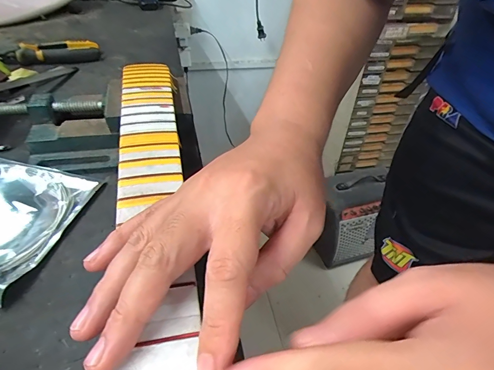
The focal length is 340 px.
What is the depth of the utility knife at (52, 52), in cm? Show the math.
Edges: (15, 54), (100, 51)
True size across the view ≈ 14.3 cm
Size in the image = √((100 − 15)² + (54 − 51)²) = 85 px
Distance from the camera = focal length × true size / size in the image = 340 × 14.3 / 85 = 57.2 cm
